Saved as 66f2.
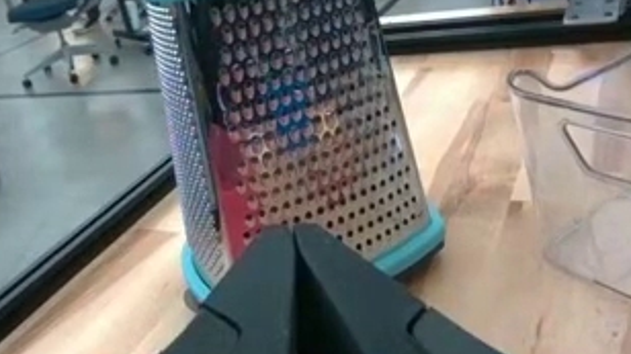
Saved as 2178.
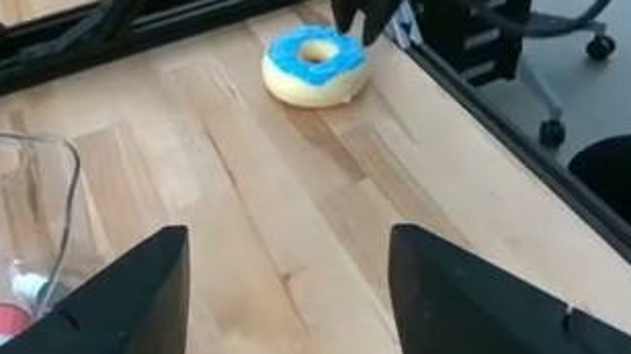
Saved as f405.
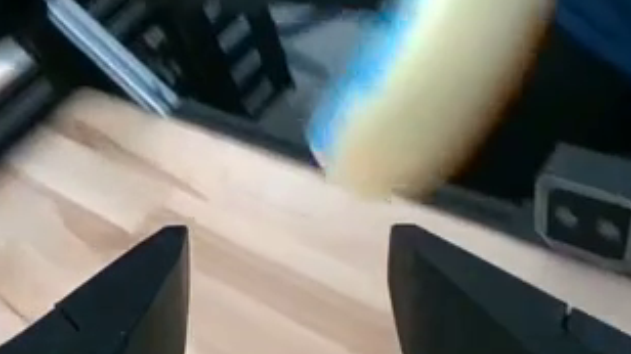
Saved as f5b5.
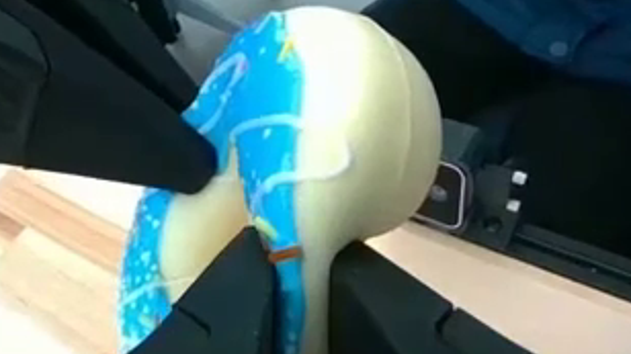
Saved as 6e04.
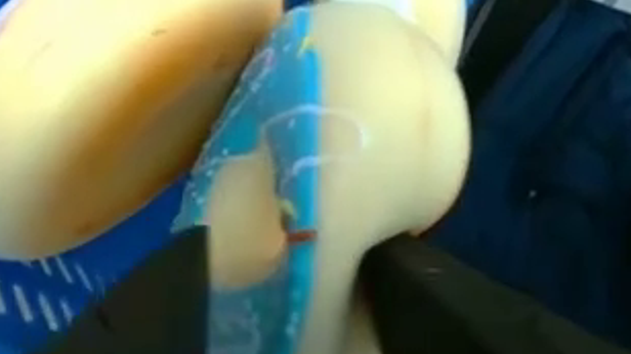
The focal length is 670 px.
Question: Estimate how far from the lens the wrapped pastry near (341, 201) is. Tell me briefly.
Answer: I'd say 3.7 in.

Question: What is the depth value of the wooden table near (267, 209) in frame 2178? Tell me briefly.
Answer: Approximately 17.3 in.

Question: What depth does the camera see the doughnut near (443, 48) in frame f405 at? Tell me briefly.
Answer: It's roughly 5.7 in from the lens.

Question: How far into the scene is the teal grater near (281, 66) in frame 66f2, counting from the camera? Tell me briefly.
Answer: 12.7 in or so.

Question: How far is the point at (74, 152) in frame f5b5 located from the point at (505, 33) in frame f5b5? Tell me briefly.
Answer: roughly 25.3 in

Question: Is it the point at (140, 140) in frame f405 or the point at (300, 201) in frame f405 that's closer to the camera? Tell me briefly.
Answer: The nearer one is the point at (300, 201) in frame f405.

